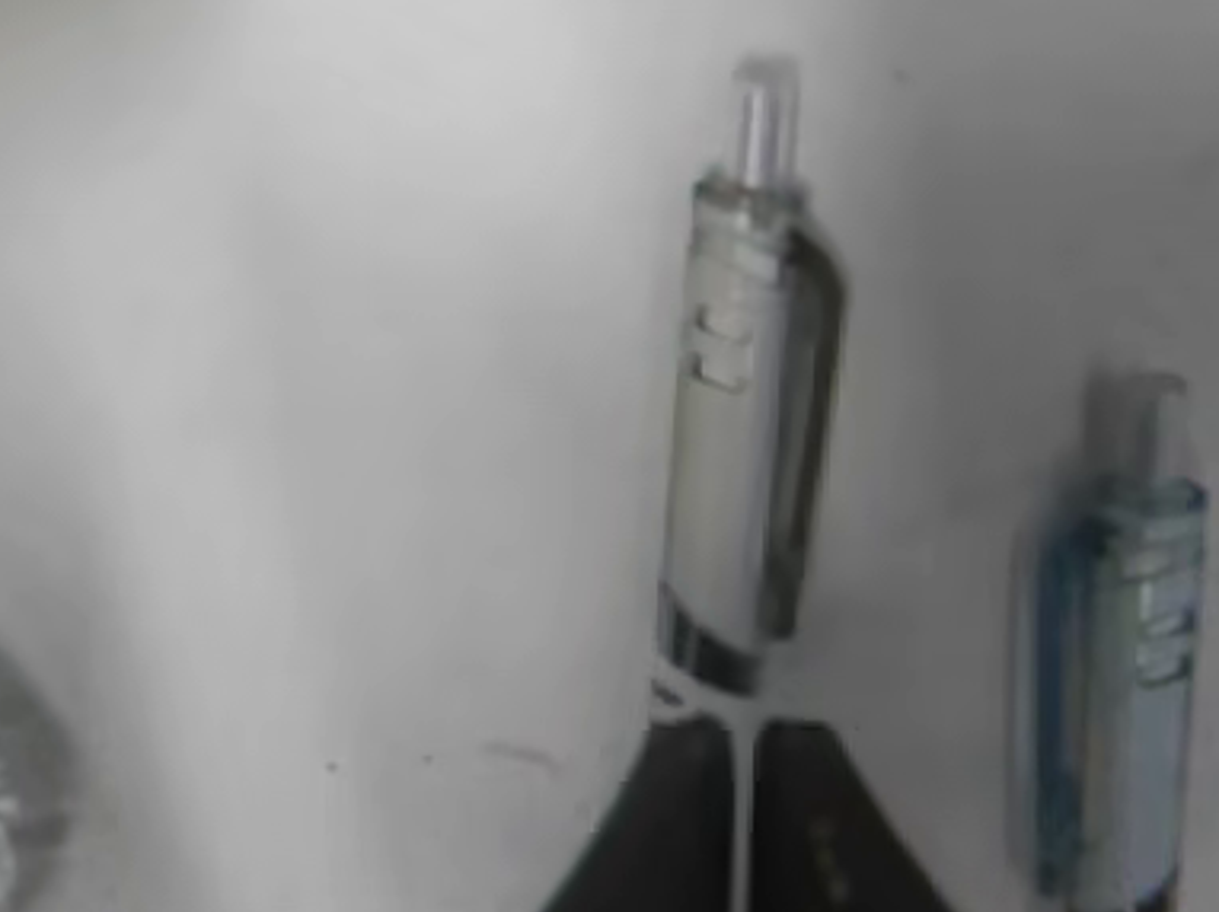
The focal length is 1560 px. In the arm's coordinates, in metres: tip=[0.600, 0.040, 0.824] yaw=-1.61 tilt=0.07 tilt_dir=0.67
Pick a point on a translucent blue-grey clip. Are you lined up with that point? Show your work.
Translucent blue-grey clip: pixel (1061, 706)
Spot straight below the gripper: (746, 569)
Offset right in the image ≈ 0.034 m
Offset up in the image ≈ -0.013 m
Image right, in the arm's axes = (cos(yaw), sin(yaw)) = (cos(-1.61), sin(-1.61)) = (-0.039, -0.999)
Image up, in the arm's axes = (-sin(yaw), cos(yaw)) = (0.999, -0.039)
Move = offset right × image right + offset up × image up = 0.034 × (-0.039, -0.999) + (-0.013) × (0.999, -0.039) = (-0.014, -0.033) m
Target = tip + move = (0.600, 0.040) + (-0.014, -0.033) = (0.586, 0.007) m
Length of the move = √((-0.014)² + (-0.033)²) = 0.036 m
Lined up (within 0.02 m)? 0.036 ≥ 0.02, so no
